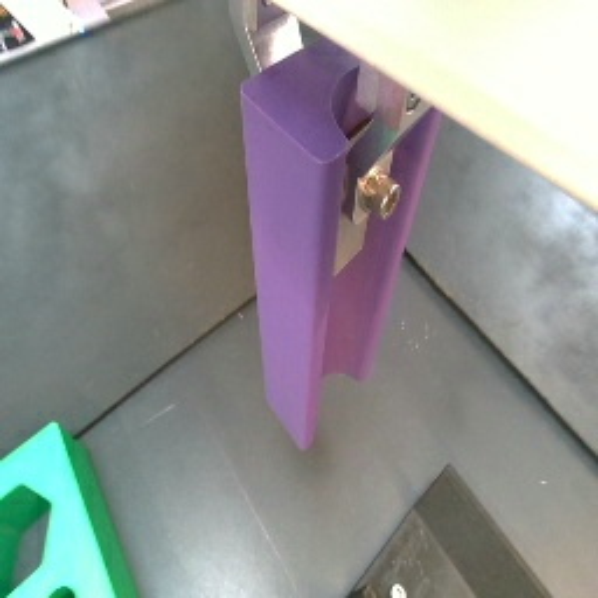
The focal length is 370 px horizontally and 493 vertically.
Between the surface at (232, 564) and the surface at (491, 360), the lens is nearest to the surface at (232, 564).
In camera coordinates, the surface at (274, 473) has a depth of 306 mm.
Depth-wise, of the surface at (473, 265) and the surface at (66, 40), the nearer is the surface at (66, 40).
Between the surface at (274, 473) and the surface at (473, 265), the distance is 245 mm.
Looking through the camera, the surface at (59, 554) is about 232 mm away.
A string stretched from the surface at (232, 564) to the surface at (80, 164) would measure 263 mm.
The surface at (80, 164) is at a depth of 289 mm.
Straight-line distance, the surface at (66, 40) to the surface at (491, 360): 426 mm.
